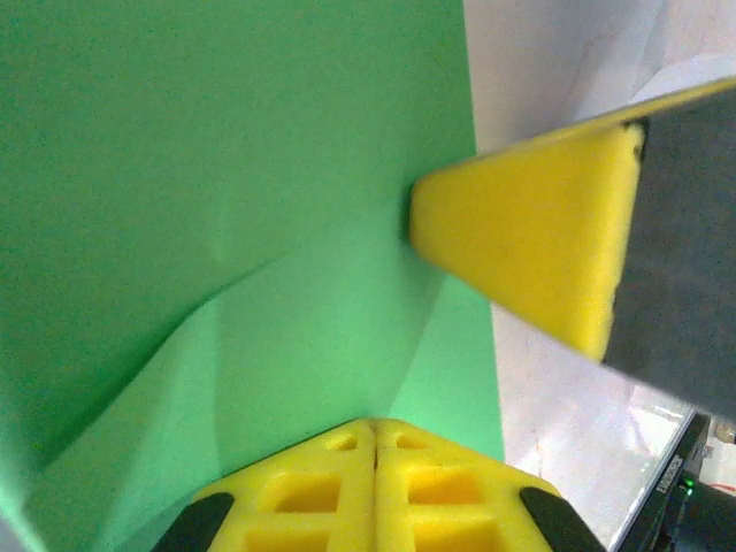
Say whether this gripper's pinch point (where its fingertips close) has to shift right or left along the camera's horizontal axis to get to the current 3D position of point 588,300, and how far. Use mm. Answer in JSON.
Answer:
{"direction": "right", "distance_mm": 30}

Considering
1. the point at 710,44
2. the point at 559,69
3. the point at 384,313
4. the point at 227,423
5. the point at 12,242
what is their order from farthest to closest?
the point at 710,44 → the point at 559,69 → the point at 384,313 → the point at 227,423 → the point at 12,242

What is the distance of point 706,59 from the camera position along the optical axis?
20.4cm

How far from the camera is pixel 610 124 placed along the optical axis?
61mm

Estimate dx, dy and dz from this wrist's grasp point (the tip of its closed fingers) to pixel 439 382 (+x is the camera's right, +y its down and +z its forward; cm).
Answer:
(1.6, -0.9, 1.5)

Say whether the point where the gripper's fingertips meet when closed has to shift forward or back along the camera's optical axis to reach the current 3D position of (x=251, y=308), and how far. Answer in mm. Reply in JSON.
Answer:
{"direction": "back", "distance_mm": 24}

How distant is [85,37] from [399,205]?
0.178 feet

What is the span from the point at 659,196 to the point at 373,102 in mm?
46

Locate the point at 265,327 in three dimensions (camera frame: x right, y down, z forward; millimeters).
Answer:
(-16, 8, 71)

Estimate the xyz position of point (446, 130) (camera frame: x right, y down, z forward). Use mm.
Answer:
(16, -30, 93)

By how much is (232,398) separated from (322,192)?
35mm

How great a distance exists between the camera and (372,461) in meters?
0.073

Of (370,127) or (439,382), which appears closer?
(370,127)

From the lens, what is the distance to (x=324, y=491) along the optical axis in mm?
72

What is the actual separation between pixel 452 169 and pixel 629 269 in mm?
33

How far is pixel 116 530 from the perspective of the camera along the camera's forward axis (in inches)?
2.38

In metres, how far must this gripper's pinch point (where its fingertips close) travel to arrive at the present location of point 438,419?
0.024

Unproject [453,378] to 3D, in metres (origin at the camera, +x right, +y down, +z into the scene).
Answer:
(0.021, 0.026, 0.112)

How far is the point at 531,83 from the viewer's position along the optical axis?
11.1 cm

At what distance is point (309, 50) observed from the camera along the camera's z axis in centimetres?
6.7

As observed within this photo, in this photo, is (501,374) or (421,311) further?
(501,374)

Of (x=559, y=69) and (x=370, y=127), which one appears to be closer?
(x=370, y=127)

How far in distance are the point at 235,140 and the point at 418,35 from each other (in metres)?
0.043

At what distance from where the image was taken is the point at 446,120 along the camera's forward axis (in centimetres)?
9.2

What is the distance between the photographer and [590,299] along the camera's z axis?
0.213ft

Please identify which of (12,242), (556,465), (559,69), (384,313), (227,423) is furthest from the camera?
(556,465)
